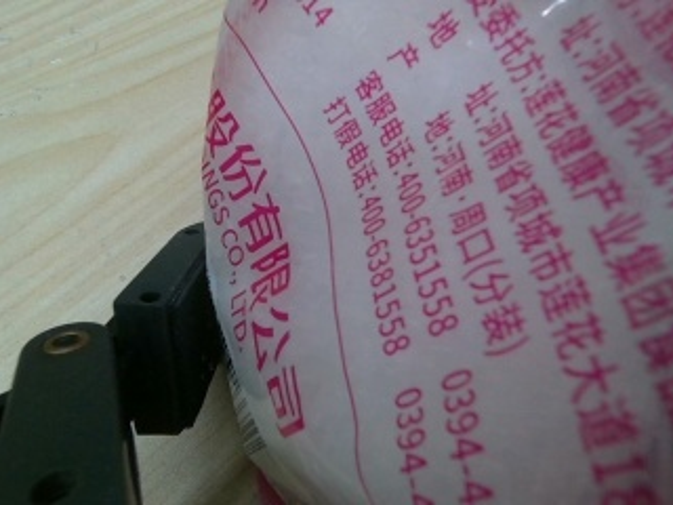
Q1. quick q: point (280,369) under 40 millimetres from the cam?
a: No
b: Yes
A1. a: No

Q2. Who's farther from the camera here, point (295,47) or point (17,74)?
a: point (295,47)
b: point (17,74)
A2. b: point (17,74)

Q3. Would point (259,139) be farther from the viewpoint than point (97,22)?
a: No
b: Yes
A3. a: No

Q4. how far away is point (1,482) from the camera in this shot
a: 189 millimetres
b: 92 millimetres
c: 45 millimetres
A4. c: 45 millimetres

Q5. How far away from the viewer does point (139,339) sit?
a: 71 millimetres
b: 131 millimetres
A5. a: 71 millimetres

